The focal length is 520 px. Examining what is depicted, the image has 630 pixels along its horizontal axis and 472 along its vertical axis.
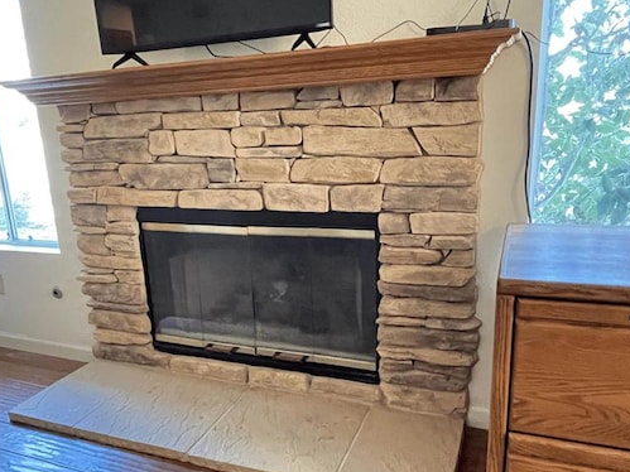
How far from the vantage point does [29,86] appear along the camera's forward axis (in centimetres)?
203

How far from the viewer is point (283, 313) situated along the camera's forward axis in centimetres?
215

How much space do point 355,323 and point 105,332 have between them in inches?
48.2

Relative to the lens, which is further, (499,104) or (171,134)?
(171,134)

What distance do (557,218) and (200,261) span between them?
4.60 feet

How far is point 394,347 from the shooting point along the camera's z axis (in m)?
1.94

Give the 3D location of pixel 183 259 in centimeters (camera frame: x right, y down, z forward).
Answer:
(-58, 10, 226)

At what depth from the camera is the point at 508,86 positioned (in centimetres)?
171

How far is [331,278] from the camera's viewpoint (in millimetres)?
2040

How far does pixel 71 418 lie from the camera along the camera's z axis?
6.44 ft

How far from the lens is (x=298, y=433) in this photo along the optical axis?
1836mm

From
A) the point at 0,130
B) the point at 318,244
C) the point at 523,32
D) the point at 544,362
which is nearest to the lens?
the point at 544,362

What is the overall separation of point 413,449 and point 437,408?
0.81 ft

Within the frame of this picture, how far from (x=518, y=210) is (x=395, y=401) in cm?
83

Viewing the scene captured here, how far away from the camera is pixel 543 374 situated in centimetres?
116

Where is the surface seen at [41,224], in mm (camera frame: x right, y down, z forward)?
(-1436, -62, 2666)

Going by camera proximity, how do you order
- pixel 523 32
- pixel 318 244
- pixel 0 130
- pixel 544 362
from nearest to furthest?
pixel 544 362 < pixel 523 32 < pixel 318 244 < pixel 0 130

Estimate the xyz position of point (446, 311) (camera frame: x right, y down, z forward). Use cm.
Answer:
(46, 27, 185)

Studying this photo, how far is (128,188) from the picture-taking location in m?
2.20

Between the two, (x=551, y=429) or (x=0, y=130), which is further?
(x=0, y=130)

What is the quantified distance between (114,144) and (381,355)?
1.40m

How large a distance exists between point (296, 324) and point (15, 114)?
1.78 m

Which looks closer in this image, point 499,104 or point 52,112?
point 499,104
